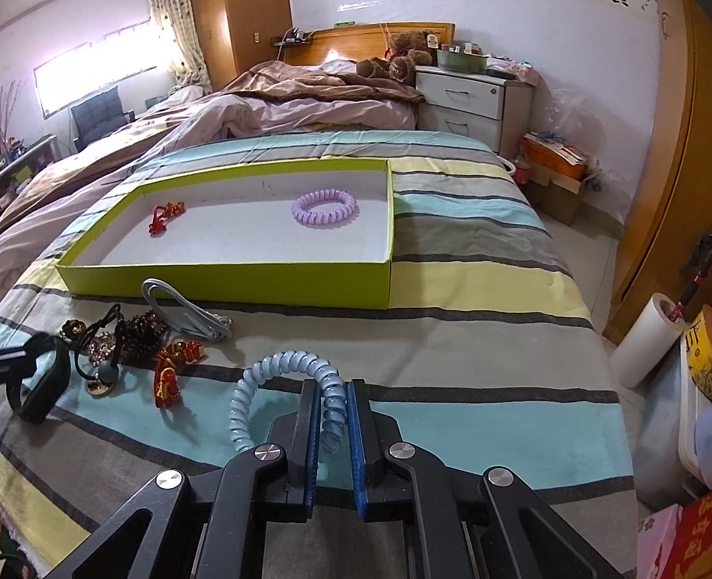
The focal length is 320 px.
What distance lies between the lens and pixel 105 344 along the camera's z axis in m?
0.15

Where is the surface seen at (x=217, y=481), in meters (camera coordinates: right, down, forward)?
(-0.034, 0.048, 0.064)

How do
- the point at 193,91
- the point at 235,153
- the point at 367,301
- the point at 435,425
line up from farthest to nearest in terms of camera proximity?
the point at 193,91, the point at 235,153, the point at 367,301, the point at 435,425

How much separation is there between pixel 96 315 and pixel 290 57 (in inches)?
102.22

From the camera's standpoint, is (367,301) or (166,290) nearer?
(166,290)

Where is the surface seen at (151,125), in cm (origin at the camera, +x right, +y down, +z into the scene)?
(-97.3, -83.0, 117.0)

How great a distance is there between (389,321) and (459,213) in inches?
5.34

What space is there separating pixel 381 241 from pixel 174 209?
215 mm

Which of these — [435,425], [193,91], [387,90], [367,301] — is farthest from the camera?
[193,91]

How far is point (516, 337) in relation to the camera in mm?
163

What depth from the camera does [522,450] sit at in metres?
0.12

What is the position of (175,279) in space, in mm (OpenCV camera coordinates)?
(-112, -8, 176)

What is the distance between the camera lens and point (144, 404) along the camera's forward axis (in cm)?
13.5

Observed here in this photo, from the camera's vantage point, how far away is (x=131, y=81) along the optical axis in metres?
1.86

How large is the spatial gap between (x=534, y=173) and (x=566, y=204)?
0.20 meters

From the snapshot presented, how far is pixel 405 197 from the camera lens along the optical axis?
0.28m

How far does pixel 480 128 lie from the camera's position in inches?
42.74

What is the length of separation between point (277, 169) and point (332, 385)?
9.16 inches

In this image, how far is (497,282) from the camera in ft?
0.64

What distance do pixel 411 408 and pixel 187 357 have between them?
0.389 ft

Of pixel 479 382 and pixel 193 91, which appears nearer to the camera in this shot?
pixel 479 382

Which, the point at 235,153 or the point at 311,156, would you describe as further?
the point at 235,153

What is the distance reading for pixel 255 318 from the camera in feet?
0.59
